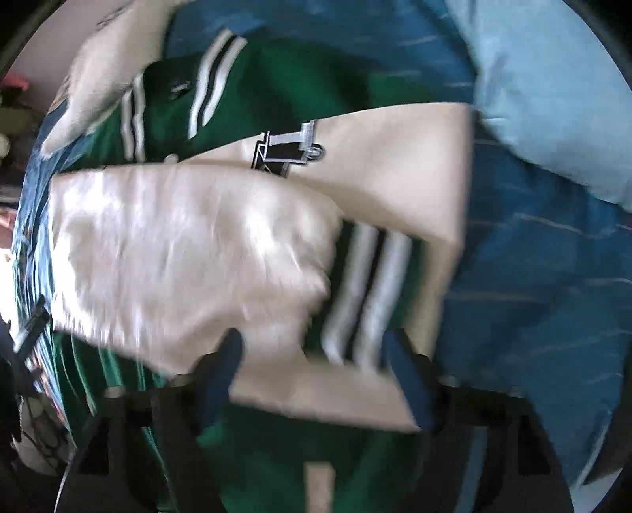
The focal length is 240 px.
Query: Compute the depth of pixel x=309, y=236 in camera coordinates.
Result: 179 millimeters
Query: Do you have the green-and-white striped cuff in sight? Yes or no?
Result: yes
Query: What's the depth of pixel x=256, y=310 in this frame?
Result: 185 millimeters
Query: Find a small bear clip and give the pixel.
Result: I can't see the small bear clip here.
